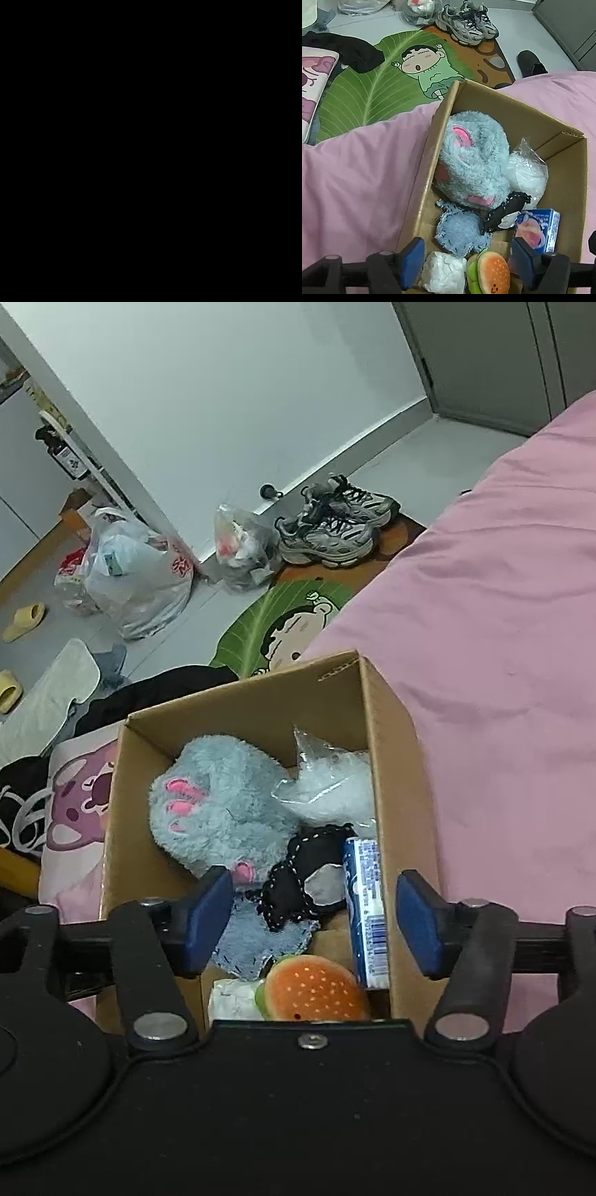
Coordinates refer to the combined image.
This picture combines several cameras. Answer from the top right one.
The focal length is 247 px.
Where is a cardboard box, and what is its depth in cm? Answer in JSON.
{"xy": [569, 195], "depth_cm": 24.8}
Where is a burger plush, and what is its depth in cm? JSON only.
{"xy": [490, 276], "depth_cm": 22.3}
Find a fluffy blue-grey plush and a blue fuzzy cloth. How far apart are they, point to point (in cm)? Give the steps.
Fluffy blue-grey plush: at (472, 161), depth: about 22.5 cm
Blue fuzzy cloth: at (460, 230), depth: about 23.8 cm
Difference in the image plane: about 6.7 cm
Depth difference = 23.8 - 22.5 = 1.3 cm
Total distance = sqrt(difference in the image plane^2 + depth difference^2) = sqrt(6.7^2 + 1.3^2) = 6.8 cm
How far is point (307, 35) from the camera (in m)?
0.650
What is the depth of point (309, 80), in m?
0.622
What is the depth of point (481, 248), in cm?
24.6
